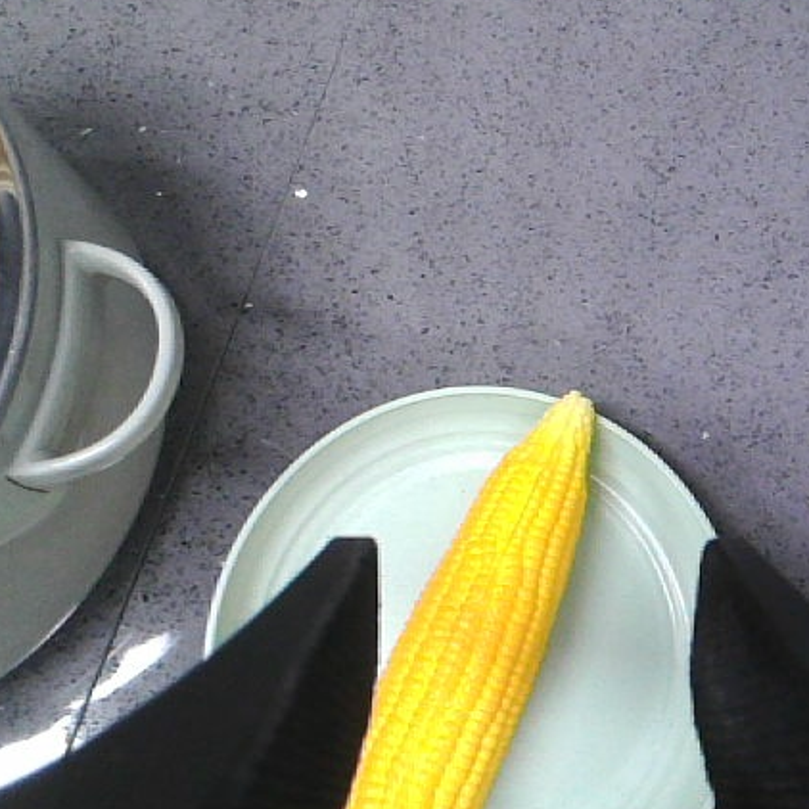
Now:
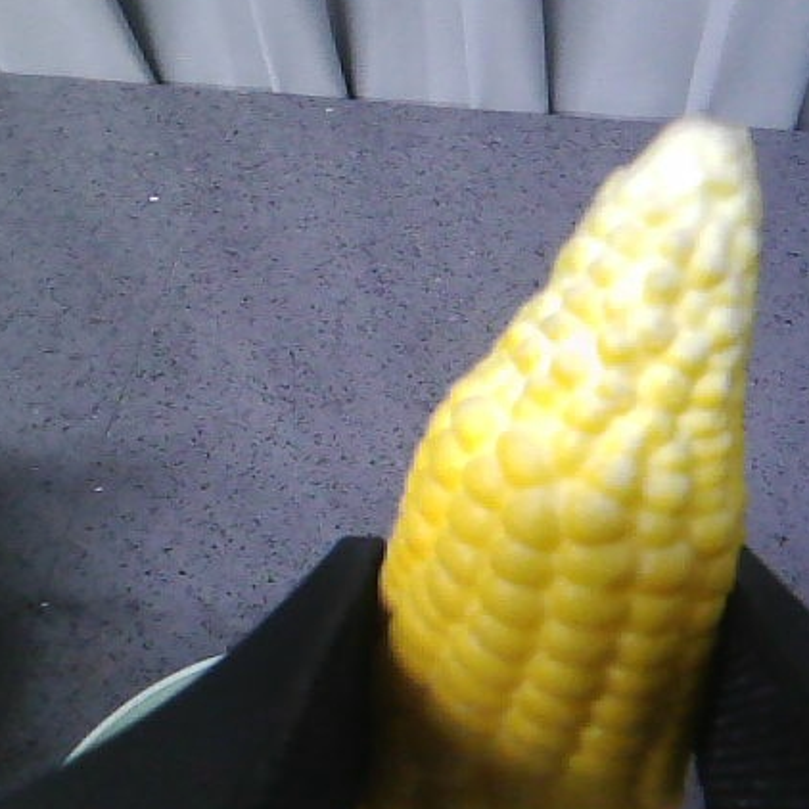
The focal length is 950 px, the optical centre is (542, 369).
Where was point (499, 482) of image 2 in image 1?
moved
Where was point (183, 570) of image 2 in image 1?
[391, 294]
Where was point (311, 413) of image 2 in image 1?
[526, 150]
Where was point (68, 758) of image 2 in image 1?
[277, 461]
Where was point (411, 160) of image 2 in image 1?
out of view
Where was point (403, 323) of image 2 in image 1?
[630, 65]
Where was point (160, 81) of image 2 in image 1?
out of view
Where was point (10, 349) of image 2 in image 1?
[201, 21]
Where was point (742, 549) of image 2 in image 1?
on the gripper
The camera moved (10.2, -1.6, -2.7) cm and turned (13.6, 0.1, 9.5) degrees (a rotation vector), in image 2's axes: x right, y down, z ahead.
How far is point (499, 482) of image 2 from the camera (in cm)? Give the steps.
Match in image 1: it moved, so can't triangulate
Depth ~ 9.7 cm
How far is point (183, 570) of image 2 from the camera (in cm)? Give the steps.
Match in image 1: (391, 294)
Lens distortion: small
With the camera's turn undone = (391, 294) rotated by (-13.6, -0.1, -9.5) degrees = (396, 547)
Disparity in x = 396 - 183 = 213 px
Pixels from centre = 396 - 542 = -146 px
Depth = (focal length * move right - pixels from centre * move ahead) / disparity = (950 * 10.2 - (-146) * (-2.7)) / 213 = (9690 - 394.2) / 213 = 9295.8 / 213 = 43.6 cm
